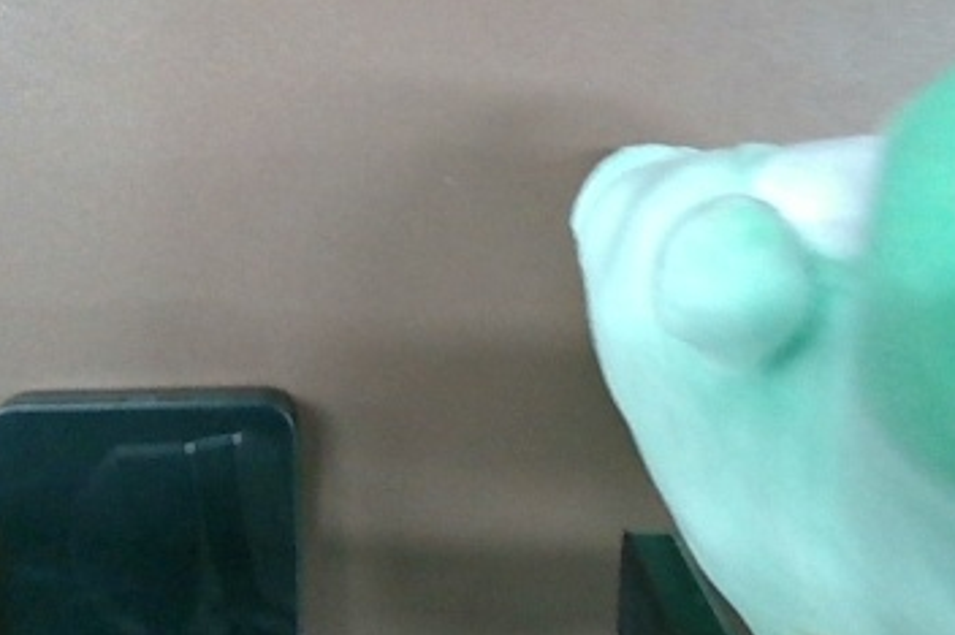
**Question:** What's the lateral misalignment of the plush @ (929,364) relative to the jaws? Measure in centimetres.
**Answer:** Right by 7.6 cm

